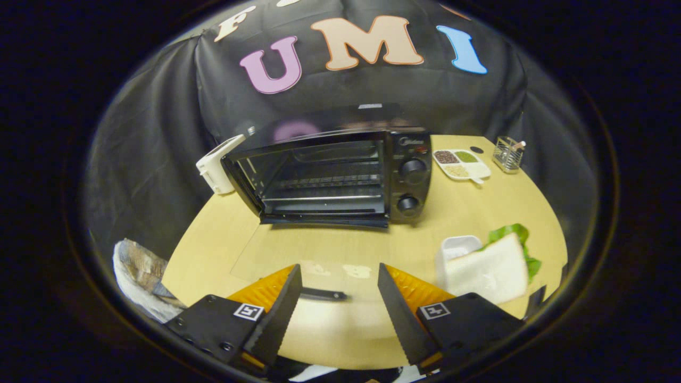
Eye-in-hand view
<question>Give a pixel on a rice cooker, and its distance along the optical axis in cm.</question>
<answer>not in view</answer>
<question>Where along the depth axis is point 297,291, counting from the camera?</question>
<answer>12.0 centimeters</answer>
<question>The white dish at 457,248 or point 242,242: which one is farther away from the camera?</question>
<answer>point 242,242</answer>
